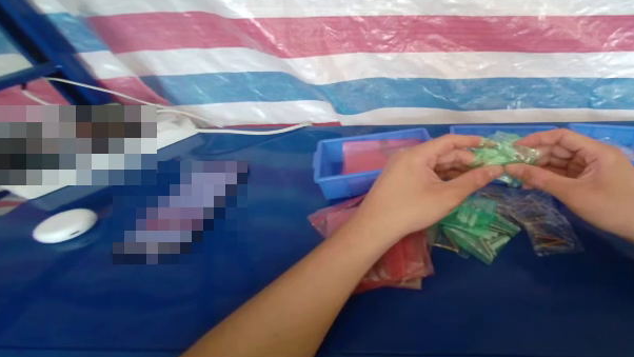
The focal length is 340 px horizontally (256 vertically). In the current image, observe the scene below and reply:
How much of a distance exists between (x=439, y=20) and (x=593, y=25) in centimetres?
23.4

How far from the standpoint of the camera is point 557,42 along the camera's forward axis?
39.5 centimetres

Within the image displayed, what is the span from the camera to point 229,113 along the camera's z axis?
2.298 feet

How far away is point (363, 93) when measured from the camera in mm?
551

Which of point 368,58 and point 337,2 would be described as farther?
point 368,58

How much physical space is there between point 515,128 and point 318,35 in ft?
1.110

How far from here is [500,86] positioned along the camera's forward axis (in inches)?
19.06

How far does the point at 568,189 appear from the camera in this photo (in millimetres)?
249

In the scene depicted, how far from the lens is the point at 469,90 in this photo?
494 millimetres

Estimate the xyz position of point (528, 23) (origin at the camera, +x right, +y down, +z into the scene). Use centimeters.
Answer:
(29.0, -28.6, 38.3)

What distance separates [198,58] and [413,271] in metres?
0.536

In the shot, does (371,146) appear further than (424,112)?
No

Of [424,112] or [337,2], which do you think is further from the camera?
[424,112]

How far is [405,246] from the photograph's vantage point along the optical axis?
1.108 feet

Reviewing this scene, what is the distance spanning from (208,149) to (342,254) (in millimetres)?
502

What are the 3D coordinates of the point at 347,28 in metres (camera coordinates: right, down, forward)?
(0.035, -0.288, 0.468)

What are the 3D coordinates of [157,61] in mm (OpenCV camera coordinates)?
(-254, -258, 627)

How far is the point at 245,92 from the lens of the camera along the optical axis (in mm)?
643

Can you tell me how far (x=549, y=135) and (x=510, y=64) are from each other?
268 mm

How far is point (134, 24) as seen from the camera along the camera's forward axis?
0.577 meters

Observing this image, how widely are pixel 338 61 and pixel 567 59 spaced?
0.365 meters
